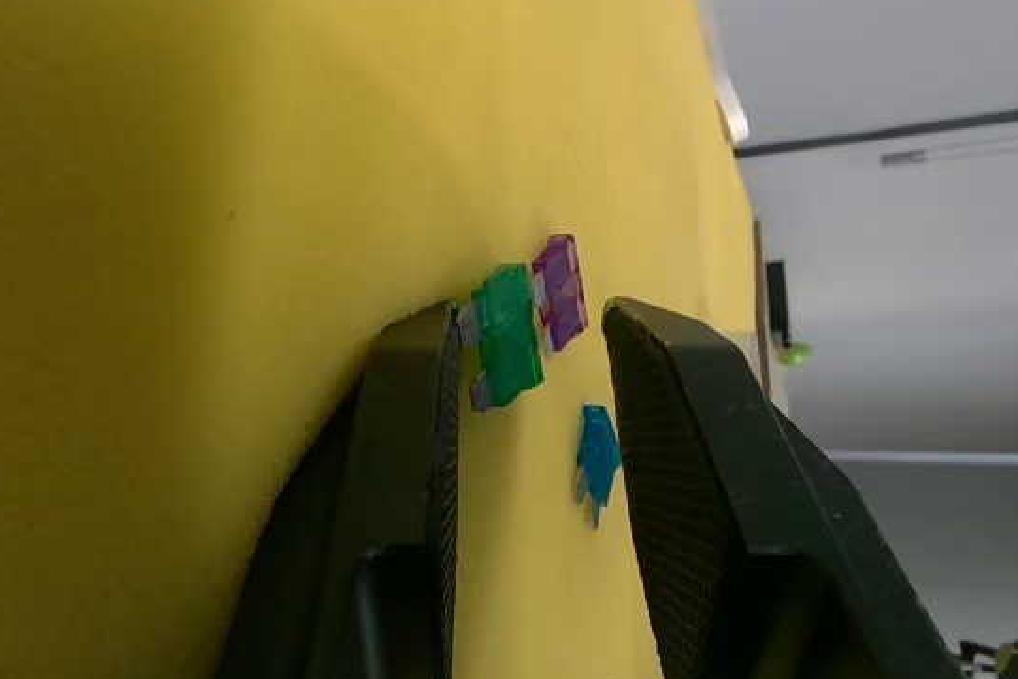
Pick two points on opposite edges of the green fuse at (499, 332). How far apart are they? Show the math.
True size ≈ 1.8 cm
Opposite edges: (492, 276), (508, 401)
Apparent size = √((508 − 492)² + (401 − 276)²) = 126 px
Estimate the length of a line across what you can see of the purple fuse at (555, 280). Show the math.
True size ≈ 2.0 cm
Opposite edges: (548, 237), (567, 341)
Apparent size = √((567 − 548)² + (341 − 237)²) = 106 px
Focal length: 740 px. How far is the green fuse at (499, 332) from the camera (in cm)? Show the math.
Distance = focal length × true size ÷ apparent size = 740 × 1.8 ÷ 126 = 10.6 cm
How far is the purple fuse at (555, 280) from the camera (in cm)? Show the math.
Distance = focal length × true size ÷ apparent size = 740 × 2.0 ÷ 106 = 14.0 cm
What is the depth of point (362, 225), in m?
0.087
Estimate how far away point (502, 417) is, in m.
0.118
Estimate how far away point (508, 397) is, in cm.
10.8
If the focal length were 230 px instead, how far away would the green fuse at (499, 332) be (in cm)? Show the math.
Distance = focal length × true size ÷ apparent size = 230 × 1.8 ÷ 126 = 3.3 cm
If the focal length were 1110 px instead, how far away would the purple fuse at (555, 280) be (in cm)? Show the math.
Distance = focal length × true size ÷ apparent size = 1110 × 2.0 ÷ 106 = 20.9 cm
